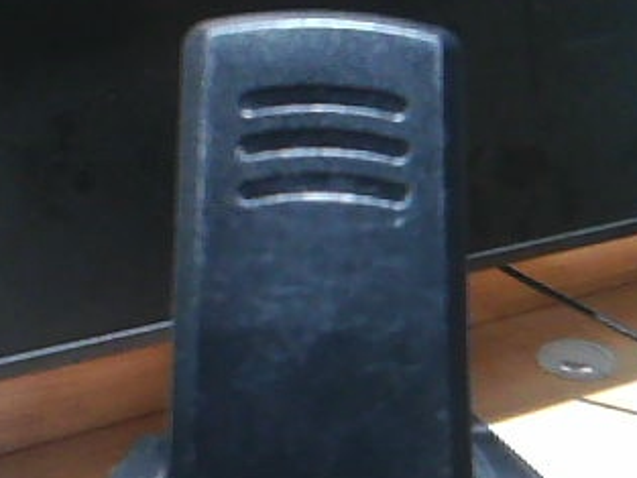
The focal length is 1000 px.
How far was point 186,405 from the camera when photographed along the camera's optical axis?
94 millimetres

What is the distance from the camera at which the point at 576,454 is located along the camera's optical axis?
27.60 inches

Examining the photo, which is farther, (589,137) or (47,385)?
(47,385)

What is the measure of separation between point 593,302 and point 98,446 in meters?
0.461

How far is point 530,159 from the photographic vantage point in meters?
0.621

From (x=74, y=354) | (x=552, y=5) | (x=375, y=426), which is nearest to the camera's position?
(x=375, y=426)

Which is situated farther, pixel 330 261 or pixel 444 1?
pixel 444 1

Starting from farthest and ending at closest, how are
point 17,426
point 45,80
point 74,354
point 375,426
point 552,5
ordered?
point 17,426 > point 552,5 > point 74,354 > point 45,80 > point 375,426

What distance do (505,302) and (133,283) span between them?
45.2 cm

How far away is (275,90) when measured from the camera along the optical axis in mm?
105

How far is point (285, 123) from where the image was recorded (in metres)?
0.103

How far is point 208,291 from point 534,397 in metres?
0.703

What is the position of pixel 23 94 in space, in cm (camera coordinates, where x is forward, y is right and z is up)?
(47.9, -14.0, 6.9)

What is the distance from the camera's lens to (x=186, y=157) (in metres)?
0.103

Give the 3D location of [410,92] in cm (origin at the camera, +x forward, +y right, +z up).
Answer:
(10.9, 1.0, 1.6)

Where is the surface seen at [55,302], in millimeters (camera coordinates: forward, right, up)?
(515, -134, -32)

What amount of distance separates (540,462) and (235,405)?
0.631m

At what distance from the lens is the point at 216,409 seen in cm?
9.4

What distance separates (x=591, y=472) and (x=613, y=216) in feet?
0.571

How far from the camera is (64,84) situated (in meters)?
0.486

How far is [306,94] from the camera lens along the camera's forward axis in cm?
10.5

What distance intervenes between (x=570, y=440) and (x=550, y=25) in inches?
11.75
